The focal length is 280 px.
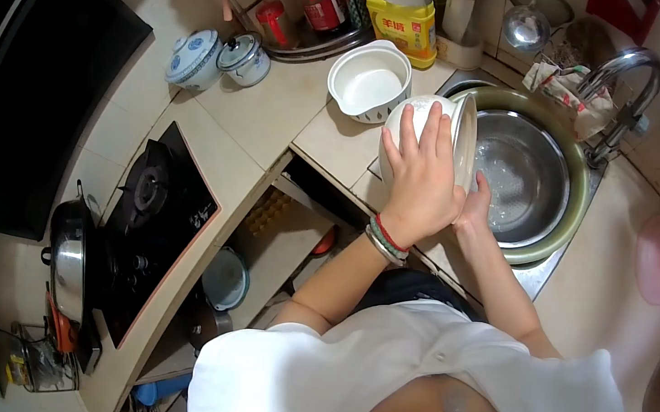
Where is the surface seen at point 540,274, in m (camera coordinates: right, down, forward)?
(0.379, 0.128, 0.390)

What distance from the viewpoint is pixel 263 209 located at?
1.337m

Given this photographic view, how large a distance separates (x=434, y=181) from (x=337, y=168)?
1.075 ft

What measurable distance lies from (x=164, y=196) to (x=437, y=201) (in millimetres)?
754

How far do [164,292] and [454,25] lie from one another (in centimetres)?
96.1

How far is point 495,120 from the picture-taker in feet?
1.851

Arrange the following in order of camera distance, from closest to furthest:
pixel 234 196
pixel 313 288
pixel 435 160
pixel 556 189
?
pixel 435 160 → pixel 313 288 → pixel 556 189 → pixel 234 196

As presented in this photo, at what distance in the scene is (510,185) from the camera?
1.798 feet

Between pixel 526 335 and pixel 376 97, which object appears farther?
pixel 376 97

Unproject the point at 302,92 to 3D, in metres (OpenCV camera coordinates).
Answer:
(-0.073, -0.290, 0.674)

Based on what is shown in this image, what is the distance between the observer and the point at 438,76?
1.825 feet

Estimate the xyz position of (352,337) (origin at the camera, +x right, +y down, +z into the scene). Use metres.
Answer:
(0.019, 0.121, 0.236)

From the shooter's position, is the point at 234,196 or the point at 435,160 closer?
the point at 435,160

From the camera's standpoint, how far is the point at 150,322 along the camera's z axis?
64.8cm

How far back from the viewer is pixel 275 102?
2.271 feet

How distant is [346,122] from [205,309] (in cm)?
109.5

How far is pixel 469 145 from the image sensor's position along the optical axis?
16.41 inches

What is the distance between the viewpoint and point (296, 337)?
22.5 centimetres

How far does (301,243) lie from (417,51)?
919 mm

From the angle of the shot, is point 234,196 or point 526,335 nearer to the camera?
point 526,335

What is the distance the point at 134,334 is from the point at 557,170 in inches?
48.64

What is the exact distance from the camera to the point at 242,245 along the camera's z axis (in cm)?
129.3

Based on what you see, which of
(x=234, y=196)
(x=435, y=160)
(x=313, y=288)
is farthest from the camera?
(x=234, y=196)
